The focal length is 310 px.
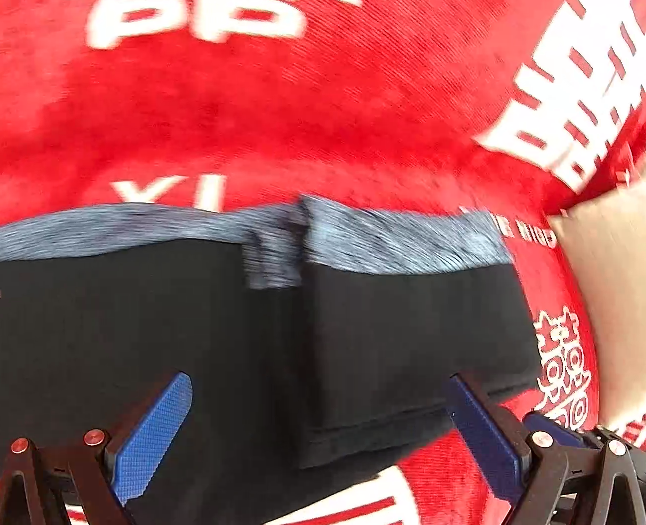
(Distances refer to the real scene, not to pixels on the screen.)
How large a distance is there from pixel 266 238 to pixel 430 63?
19.2 cm

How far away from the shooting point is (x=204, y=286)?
192 mm

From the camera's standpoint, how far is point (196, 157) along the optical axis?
0.248 meters

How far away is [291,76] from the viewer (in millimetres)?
205

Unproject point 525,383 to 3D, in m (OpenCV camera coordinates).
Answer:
(0.173, 0.099, 0.206)

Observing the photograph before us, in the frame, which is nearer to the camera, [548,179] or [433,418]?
[433,418]

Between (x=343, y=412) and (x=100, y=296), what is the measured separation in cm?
17.2

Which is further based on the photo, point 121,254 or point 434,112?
point 434,112

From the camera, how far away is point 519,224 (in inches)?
14.69

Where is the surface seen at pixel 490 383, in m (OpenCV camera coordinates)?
(0.127, 0.088, 0.194)

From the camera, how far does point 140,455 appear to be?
0.064m

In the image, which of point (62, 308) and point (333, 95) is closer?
point (62, 308)

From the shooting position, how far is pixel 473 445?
82mm

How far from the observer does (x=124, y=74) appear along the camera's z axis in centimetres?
15.9

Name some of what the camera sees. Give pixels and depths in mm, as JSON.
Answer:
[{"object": "black pants", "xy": [125, 342], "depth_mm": 163}, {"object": "grey-blue waistband", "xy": [393, 247], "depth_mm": 216}]

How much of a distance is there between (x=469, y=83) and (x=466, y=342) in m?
0.222

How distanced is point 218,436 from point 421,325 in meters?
0.151

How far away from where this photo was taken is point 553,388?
0.287 metres
